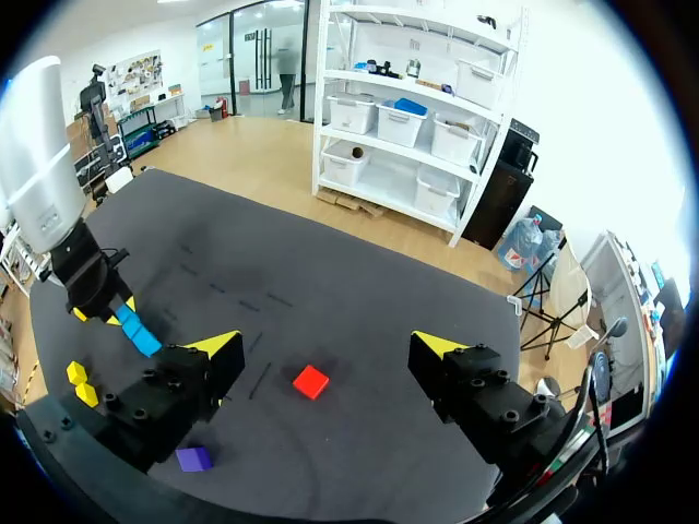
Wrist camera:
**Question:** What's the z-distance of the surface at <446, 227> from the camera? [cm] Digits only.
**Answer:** 145.5

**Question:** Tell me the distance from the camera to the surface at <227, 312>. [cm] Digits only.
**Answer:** 30.9

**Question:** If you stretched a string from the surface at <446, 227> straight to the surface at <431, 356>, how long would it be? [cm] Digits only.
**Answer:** 156.8

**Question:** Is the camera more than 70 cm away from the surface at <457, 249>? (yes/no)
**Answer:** Yes.

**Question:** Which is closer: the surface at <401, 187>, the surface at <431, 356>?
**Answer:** surface at <431, 356>

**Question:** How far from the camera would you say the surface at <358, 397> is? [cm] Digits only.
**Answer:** 24.5

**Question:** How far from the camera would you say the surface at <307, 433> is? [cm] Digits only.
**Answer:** 20.9

